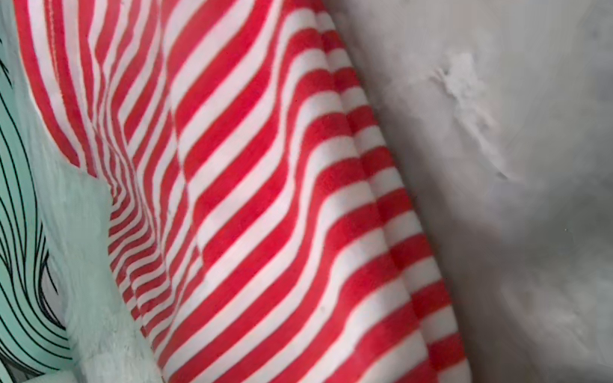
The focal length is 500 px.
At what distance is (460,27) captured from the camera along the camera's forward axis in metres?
0.08

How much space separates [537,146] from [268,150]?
0.208 ft

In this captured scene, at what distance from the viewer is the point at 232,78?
125 millimetres

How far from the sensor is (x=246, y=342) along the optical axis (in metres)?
0.14

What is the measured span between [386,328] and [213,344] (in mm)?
78

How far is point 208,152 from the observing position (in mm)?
135

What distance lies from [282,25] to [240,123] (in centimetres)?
2.6

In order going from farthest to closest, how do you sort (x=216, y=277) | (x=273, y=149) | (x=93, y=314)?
(x=93, y=314) → (x=216, y=277) → (x=273, y=149)

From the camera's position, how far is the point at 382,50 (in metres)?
0.10

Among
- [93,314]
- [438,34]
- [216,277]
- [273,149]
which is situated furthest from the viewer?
[93,314]

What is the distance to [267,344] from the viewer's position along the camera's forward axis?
135 mm

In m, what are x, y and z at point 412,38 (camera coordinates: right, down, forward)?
(0.021, -0.028, 0.095)

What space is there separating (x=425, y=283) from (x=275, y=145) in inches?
1.78

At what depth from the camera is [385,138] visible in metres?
0.11

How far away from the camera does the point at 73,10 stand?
18.8 cm

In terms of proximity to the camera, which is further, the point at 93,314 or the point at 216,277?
the point at 93,314

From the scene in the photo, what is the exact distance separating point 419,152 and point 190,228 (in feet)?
0.27

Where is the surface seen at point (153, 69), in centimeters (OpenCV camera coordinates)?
(-4.3, -3.4, 16.5)

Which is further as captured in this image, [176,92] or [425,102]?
[176,92]

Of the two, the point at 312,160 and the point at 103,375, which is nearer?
the point at 312,160

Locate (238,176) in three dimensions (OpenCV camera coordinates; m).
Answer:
(-0.015, -0.003, 0.130)

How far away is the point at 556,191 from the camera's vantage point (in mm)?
73
